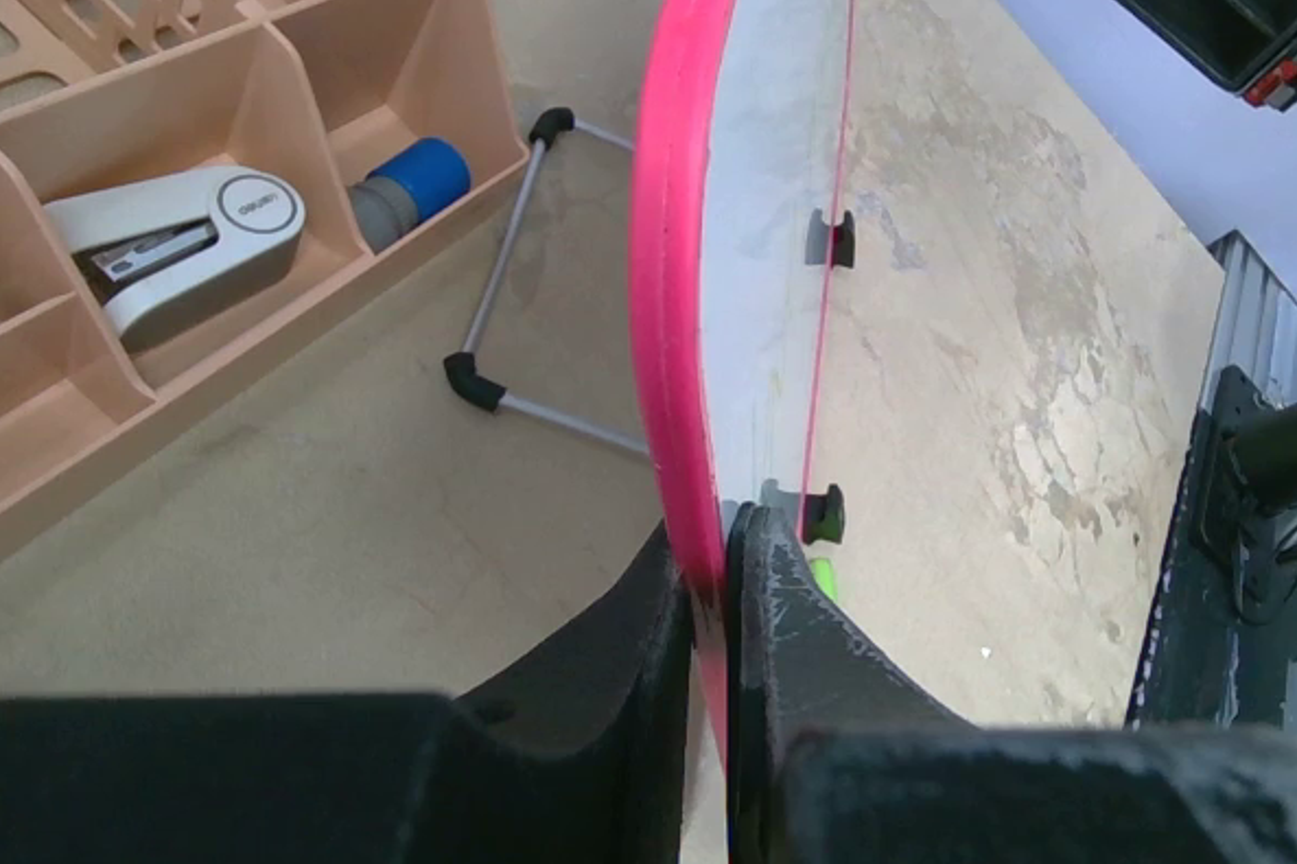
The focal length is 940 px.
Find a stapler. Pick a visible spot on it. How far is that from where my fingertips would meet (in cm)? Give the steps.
Where the fingertips would meet: pixel (732, 531), depth: about 14.8 cm
Stapler: pixel (184, 237), depth: about 26.6 cm
Forward = object depth - fingertip depth = 26.6 - 14.8 = 11.8 cm
Right of the fingertips: about -16.3 cm
Down from the fingertips: about -6.3 cm
Distance = sqrt(forward^2 + right^2 + down^2) = sqrt(11.8^2 + (-16.3)^2 + (-6.3)^2) = 21.1 cm
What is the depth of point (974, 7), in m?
0.77
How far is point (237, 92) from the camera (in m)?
0.28
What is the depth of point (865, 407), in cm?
47.9
